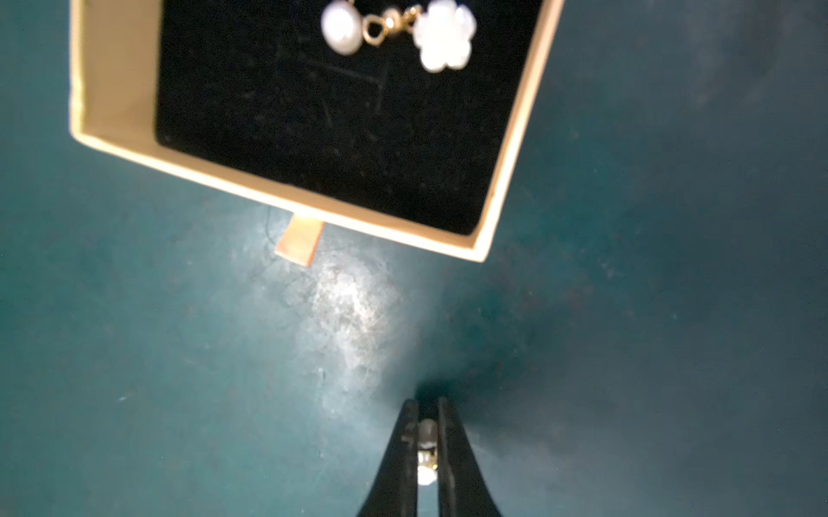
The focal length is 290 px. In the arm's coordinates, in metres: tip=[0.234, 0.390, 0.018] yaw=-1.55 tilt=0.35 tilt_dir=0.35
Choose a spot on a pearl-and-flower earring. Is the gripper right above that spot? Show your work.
Pearl-and-flower earring: pixel (393, 26)
Spot straight below the gripper: (418, 418)
Gap right in the picture ~ -0.008 m
Gap up in the picture ~ 0.112 m
Picture right, in the arm's axes = (cos(yaw), sin(yaw)) = (cos(-1.55), sin(-1.55)) = (0.021, -1.000)
Picture up, in the arm's axes = (-sin(yaw), cos(yaw)) = (1.000, 0.021)
Move = gap right * picture right + gap up * picture up = -0.008 * (0.021, -1.000) + 0.112 * (1.000, 0.021) = (0.112, 0.010) m
Goal = tip + move = (0.234, 0.390) + (0.112, 0.010) = (0.346, 0.400) m
Length of the move = sqrt(0.112**2 + 0.010**2) = 0.112 m
Lined up (within 0.02 m)? 0.112 >= 0.02, so no
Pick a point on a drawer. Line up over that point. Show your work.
Drawer: pixel (113, 102)
Spot straight below the gripper: (418, 418)
Gap right in the picture ~ -0.082 m
Gap up in the picture ~ 0.091 m
Picture right, in the arm's axes = (cos(yaw), sin(yaw)) = (cos(-1.55), sin(-1.55)) = (0.021, -1.000)
Picture up, in the arm's axes = (-sin(yaw), cos(yaw)) = (1.000, 0.021)
Move = gap right * picture right + gap up * picture up = -0.082 * (0.021, -1.000) + 0.091 * (1.000, 0.021) = (0.089, 0.084) m
Goal = tip + move = (0.234, 0.390) + (0.089, 0.084) = (0.323, 0.474) m
Length of the move = sqrt(0.089**2 + 0.084**2) = 0.122 m
Lined up already (within 0.02 m)? 0.122 >= 0.02, so no
